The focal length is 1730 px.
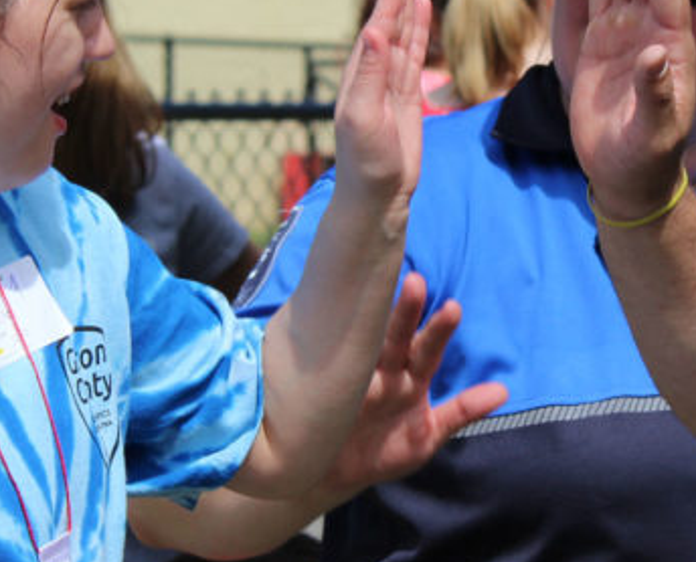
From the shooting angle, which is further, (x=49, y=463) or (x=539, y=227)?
(x=539, y=227)

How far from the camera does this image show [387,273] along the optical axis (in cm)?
206

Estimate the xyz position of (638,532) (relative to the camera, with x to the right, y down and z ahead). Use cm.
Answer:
(35, 30, 207)

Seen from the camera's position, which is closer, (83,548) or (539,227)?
(83,548)

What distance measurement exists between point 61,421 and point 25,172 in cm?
26

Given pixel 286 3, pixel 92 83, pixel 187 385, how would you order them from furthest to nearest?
pixel 286 3 > pixel 92 83 > pixel 187 385

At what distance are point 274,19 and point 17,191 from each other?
1629 centimetres

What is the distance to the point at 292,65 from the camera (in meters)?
15.7

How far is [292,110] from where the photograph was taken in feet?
18.1

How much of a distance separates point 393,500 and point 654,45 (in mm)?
680

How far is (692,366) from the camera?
1.94 m

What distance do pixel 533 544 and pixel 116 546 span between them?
1.68 ft

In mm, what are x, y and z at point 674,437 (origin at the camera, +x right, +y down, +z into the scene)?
(395, 189, 2096)

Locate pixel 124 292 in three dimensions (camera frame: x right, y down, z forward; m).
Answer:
(-0.26, 0.01, 1.99)

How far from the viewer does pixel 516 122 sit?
7.27 ft

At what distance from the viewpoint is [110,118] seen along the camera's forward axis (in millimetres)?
3574

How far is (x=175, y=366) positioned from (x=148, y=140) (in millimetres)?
1801

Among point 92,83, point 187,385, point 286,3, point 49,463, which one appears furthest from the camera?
point 286,3

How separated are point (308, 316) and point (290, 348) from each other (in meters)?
0.05

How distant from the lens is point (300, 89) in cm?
1453

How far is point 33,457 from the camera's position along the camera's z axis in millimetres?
1716

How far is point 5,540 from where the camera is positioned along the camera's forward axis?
165 centimetres
